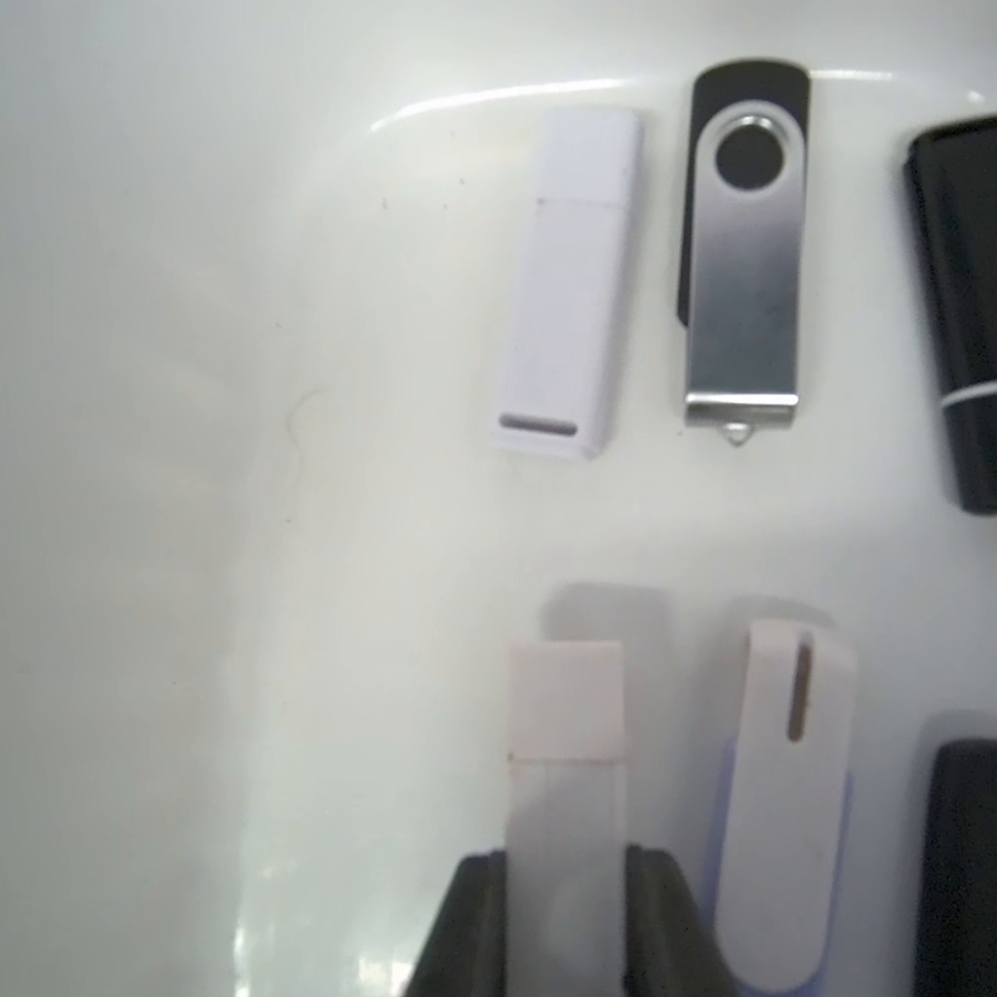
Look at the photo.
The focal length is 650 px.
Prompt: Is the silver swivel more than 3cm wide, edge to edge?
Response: Nope.

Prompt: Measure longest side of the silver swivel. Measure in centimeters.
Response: 5.7cm.

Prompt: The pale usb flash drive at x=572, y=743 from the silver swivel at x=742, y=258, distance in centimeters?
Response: 7.6cm.

